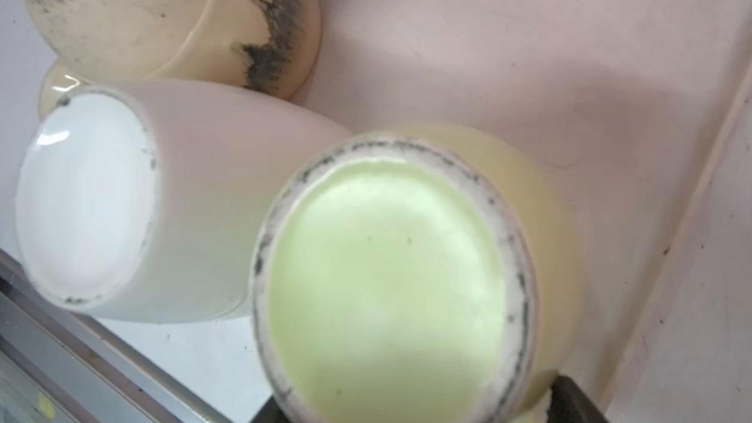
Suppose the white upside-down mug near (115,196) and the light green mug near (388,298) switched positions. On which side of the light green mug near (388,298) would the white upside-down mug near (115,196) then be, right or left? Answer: right
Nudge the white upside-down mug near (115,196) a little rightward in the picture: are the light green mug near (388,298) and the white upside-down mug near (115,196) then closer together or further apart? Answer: closer together
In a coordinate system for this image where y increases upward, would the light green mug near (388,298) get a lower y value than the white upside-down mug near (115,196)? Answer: yes
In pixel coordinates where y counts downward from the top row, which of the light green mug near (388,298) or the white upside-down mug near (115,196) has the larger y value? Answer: the light green mug
